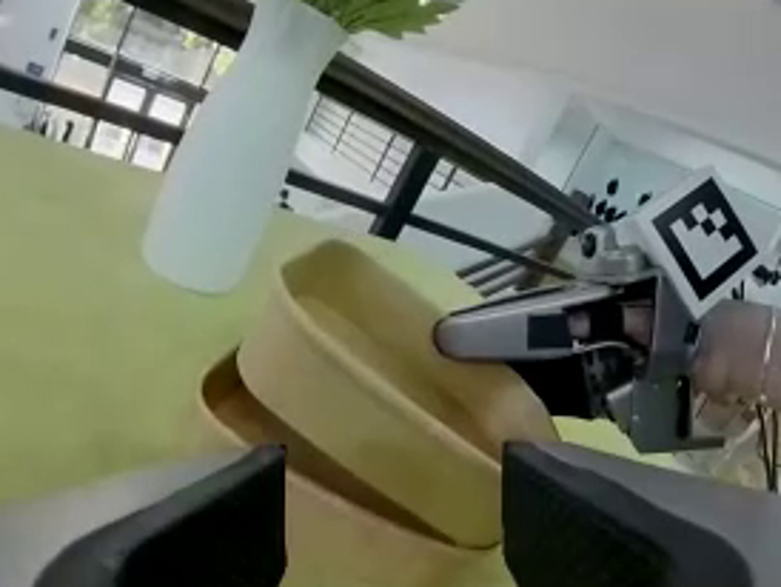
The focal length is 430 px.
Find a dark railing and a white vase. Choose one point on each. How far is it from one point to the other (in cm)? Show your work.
Dark railing: at (434, 138), depth ≈ 86.5 cm
White vase: at (223, 178), depth ≈ 30.8 cm
Difference in the image plane ≈ 25.6 cm
Depth difference = 86.5 − 30.8 = 55.7 cm
Straight-line distance = √(difference in the image plane² + depth difference²) = √(25.6² + 55.7²) = 61.3 cm
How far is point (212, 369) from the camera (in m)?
0.194
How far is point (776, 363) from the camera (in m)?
0.212
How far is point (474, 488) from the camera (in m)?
0.154
